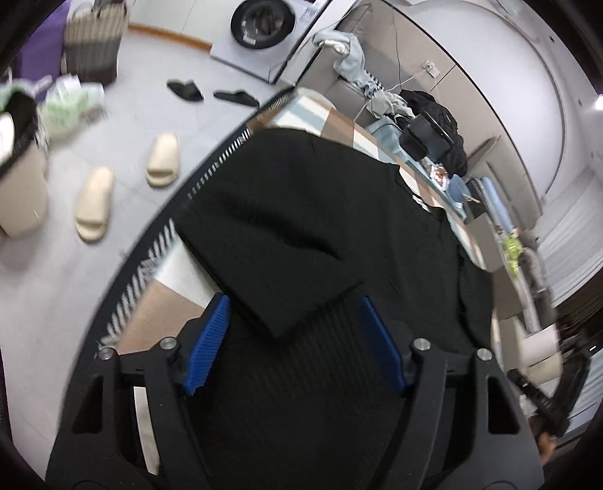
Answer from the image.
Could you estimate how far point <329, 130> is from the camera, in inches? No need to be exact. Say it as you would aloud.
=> nineteen inches
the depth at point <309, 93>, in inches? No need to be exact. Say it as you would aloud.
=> sixty-two inches
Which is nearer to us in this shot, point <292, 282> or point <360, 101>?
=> point <292, 282>
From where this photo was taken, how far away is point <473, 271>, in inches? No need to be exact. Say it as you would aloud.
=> nineteen inches
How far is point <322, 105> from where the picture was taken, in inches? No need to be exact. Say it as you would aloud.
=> twenty-one inches
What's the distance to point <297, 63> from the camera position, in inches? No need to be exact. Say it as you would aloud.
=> sixty-six inches
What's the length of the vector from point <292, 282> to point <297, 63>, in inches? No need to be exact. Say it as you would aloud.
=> eighty-six inches
